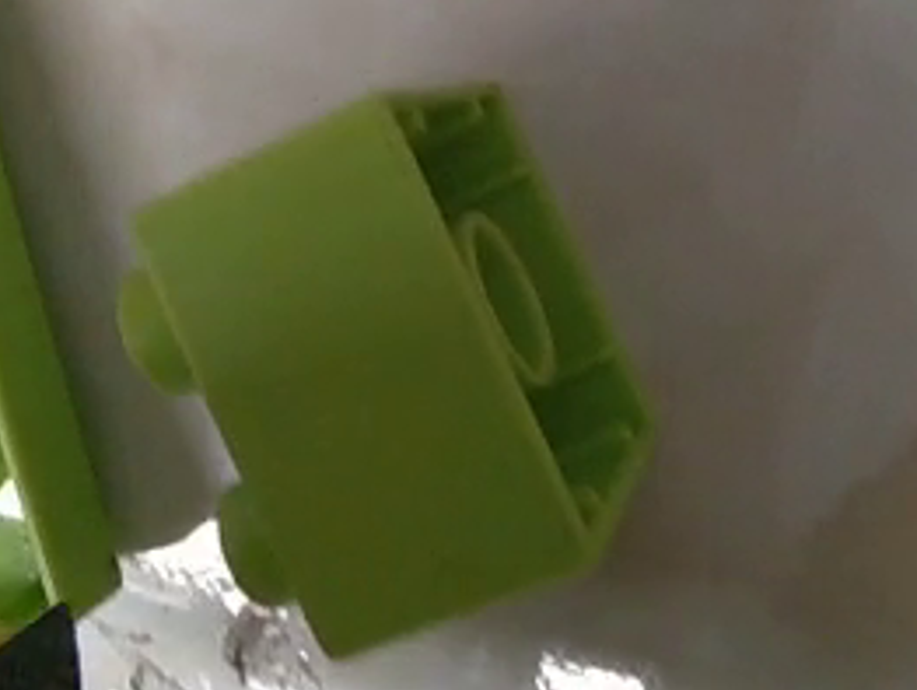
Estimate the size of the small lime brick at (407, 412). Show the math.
Physical size ≈ 3.1 cm
Edge pixels: (280, 141), (495, 601)
Size in pixels = √((495 − 280)² + (601 − 141)²) = 508 px
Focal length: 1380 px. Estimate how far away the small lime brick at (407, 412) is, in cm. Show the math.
Distance = focal length × physical size / size in pixels = 1380 × 3.1 / 508 = 8.4 cm
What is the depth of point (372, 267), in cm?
8.4
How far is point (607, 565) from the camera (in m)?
0.114
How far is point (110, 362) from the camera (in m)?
0.123
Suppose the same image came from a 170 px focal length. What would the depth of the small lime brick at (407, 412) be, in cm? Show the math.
Distance = focal length × physical size / size in pixels = 170 × 3.1 / 508 = 1.0 cm
